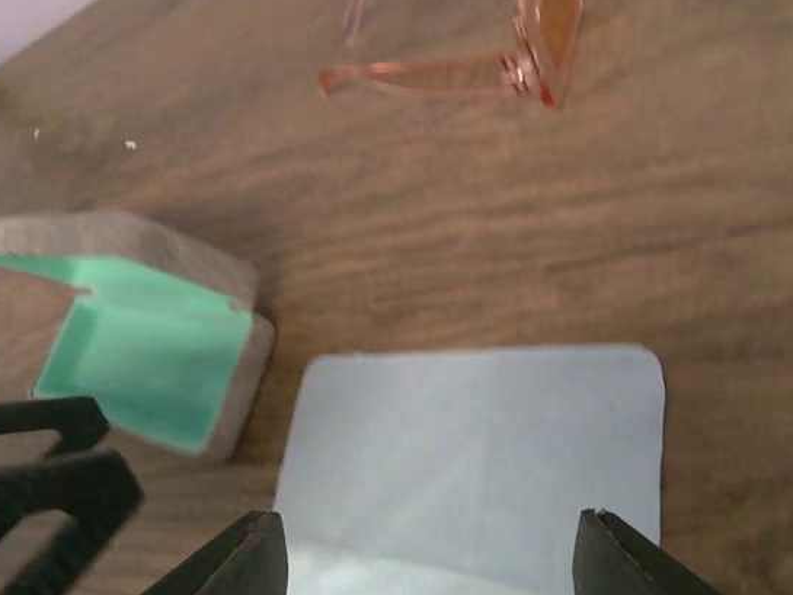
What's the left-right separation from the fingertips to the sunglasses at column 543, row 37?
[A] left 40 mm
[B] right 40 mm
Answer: [B] right 40 mm
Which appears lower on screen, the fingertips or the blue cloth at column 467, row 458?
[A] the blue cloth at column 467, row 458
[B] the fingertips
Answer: [B] the fingertips
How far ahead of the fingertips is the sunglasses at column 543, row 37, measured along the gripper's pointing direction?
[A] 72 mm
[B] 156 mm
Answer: [B] 156 mm
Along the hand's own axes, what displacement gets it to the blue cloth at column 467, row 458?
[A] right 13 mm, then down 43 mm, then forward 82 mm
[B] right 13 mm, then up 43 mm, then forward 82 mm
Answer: [A] right 13 mm, then down 43 mm, then forward 82 mm
